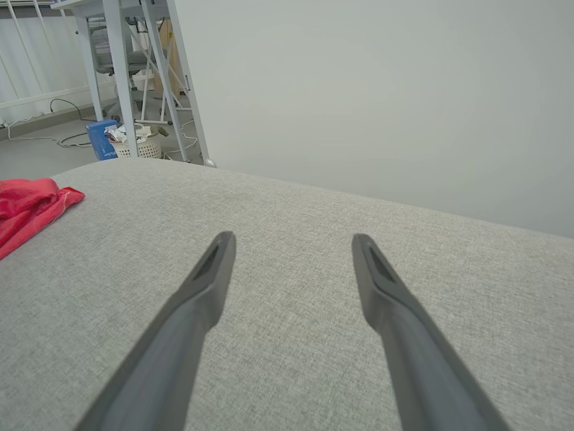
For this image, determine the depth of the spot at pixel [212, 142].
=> 76.6 cm.
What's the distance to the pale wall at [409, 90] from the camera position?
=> 44.2 cm.
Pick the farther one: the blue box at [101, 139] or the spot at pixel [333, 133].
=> The blue box at [101, 139].
